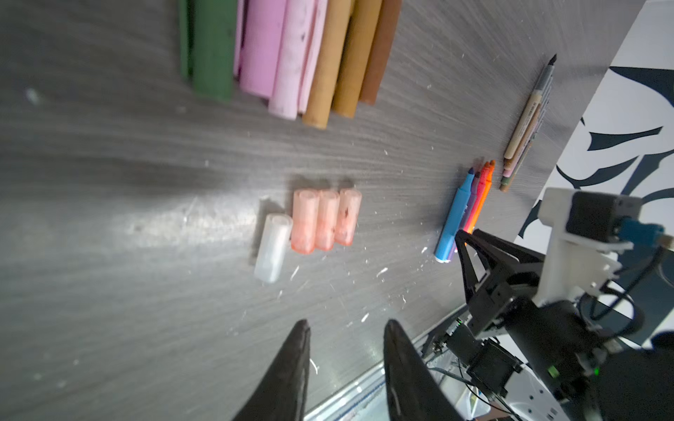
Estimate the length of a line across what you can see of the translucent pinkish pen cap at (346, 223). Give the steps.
Actual span ≈ 3.9 cm
Opposite edges: (344, 245), (351, 188)
Apparent span = √((351 − 344)² + (245 − 188)²) = 57 px
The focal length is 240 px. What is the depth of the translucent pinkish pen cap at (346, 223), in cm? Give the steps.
Distance = focal length × actual span ÷ apparent span = 240 × 3.9 ÷ 57 = 16.4 cm
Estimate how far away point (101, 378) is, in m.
0.12
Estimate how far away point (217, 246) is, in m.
0.12
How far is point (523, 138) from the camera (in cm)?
32.7
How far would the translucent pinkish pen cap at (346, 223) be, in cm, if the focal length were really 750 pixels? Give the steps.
Distance = focal length × actual span ÷ apparent span = 750 × 3.9 ÷ 57 = 51.3 cm
